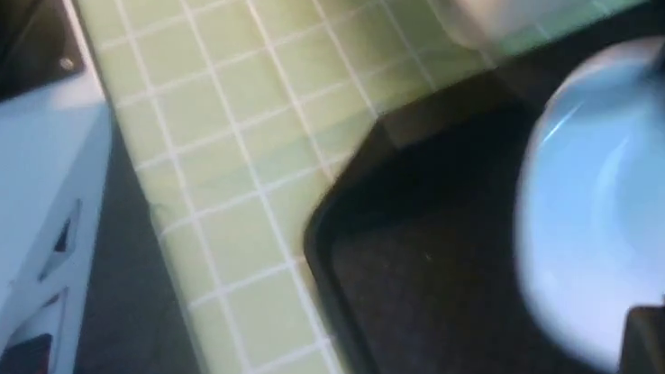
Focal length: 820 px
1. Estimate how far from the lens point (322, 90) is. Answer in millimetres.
507 millimetres
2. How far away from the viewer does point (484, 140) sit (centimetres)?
45.9 centimetres
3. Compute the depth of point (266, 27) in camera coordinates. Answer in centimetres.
53.5 centimetres
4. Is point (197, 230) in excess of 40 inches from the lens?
no
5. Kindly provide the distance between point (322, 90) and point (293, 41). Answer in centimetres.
4.3 centimetres
